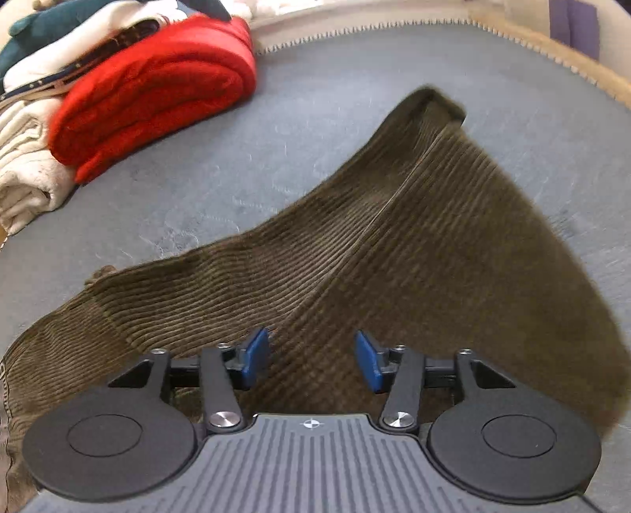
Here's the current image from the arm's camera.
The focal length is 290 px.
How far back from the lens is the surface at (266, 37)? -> Roughly 0.836m
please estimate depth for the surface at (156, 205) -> Roughly 0.405m
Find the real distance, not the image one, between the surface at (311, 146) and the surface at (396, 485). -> Roughly 0.390m
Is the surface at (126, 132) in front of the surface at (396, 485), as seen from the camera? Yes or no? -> No
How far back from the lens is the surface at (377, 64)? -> Roughly 0.538m
